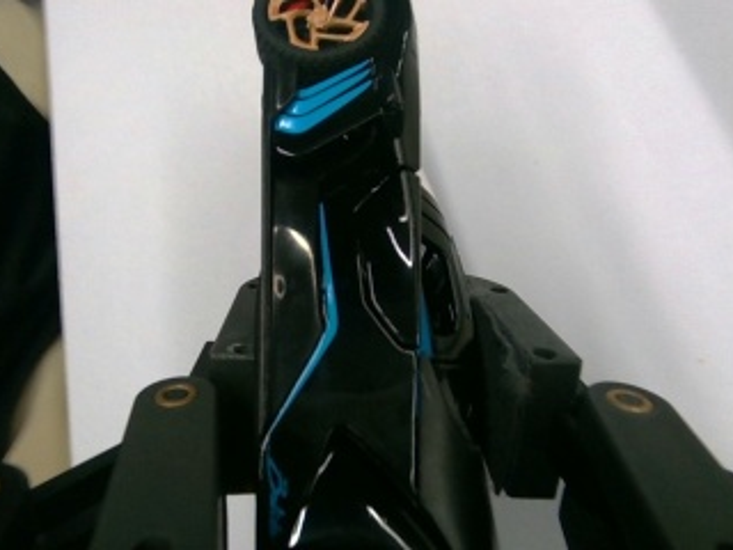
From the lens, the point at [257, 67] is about 158 millimetres away.
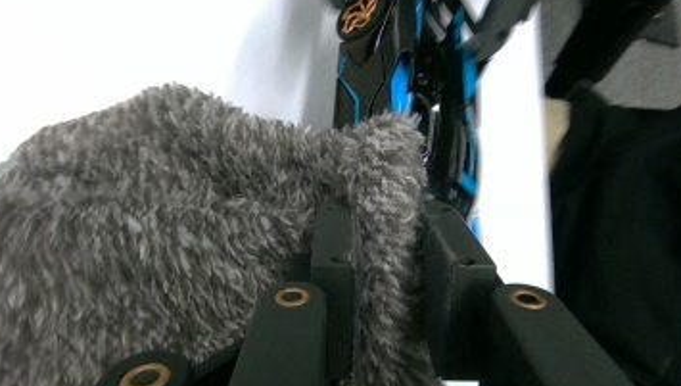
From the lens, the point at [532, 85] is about 212 millimetres away.
